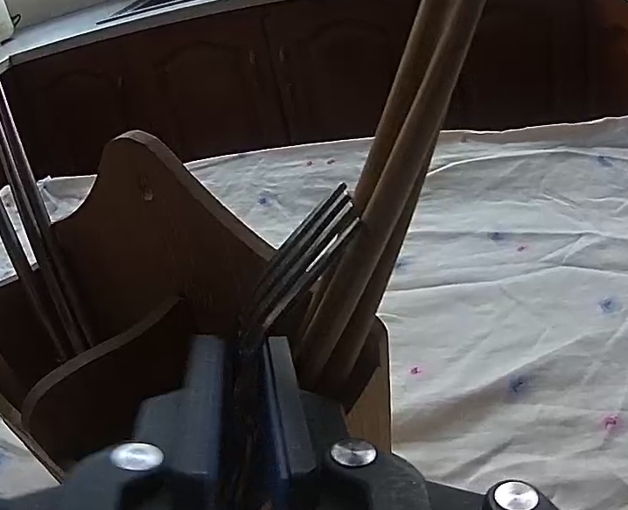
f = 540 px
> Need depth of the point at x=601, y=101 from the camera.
984 mm
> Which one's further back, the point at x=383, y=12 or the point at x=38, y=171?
The point at x=38, y=171
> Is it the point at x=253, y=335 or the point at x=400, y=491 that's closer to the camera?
The point at x=400, y=491
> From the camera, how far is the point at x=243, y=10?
1082 mm
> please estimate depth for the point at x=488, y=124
1180 mm
